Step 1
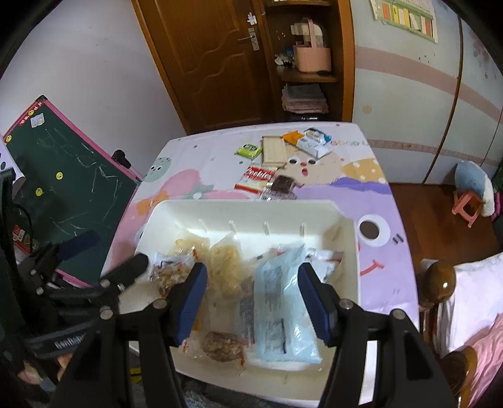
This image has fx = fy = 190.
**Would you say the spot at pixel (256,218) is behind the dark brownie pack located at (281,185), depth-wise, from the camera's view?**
No.

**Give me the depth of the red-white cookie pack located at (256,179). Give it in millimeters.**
398 millimeters.

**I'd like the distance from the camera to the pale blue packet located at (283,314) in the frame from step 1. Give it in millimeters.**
192 millimeters.

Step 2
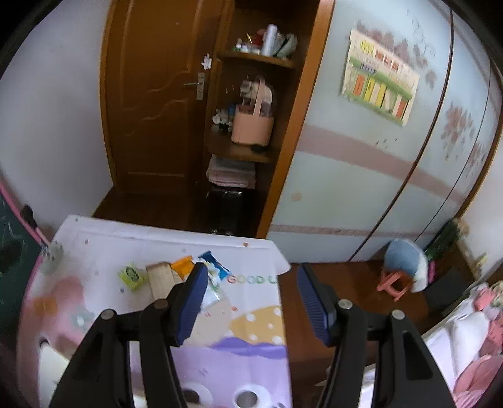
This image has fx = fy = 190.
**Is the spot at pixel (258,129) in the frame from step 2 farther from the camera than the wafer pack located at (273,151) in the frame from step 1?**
Yes.

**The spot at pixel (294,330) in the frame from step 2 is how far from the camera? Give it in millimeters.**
926 millimeters.

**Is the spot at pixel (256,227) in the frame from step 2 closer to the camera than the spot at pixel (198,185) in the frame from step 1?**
No.

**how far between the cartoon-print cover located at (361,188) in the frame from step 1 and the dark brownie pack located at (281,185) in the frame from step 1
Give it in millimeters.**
168 millimeters.

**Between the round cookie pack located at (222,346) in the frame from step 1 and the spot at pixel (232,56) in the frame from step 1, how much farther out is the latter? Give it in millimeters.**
850 millimeters.

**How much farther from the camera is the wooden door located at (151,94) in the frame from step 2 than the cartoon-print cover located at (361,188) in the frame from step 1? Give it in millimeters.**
630 millimeters.

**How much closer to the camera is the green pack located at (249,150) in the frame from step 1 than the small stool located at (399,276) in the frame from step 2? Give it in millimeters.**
586 millimeters.

